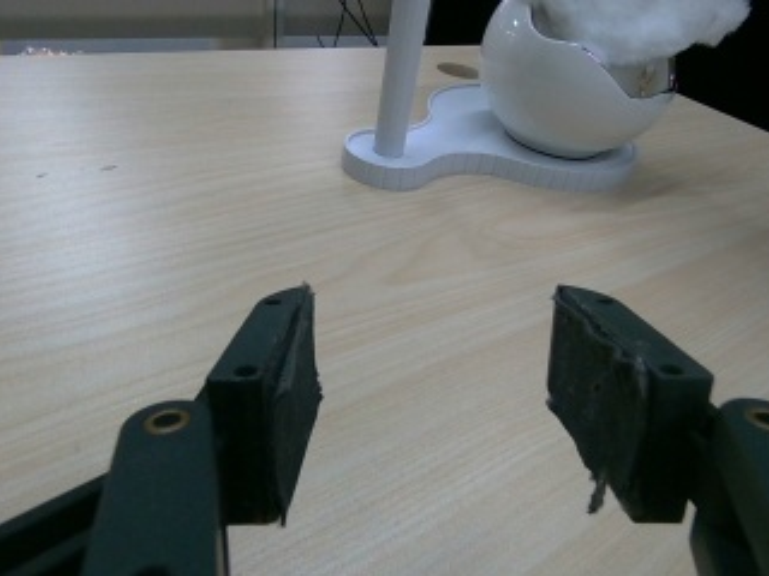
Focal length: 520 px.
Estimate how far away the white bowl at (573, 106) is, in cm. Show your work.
Real size ≈ 12.0 cm
Edges: (482, 55), (651, 123)
Size in pixels = √((651 - 482)² + (123 - 55)²) = 182 px
Depth = focal length × real size / size in pixels = 520 × 12.0 / 182 = 34.3 cm
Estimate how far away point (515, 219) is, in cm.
31.9
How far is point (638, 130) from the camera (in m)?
0.346
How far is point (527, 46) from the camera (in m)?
0.319
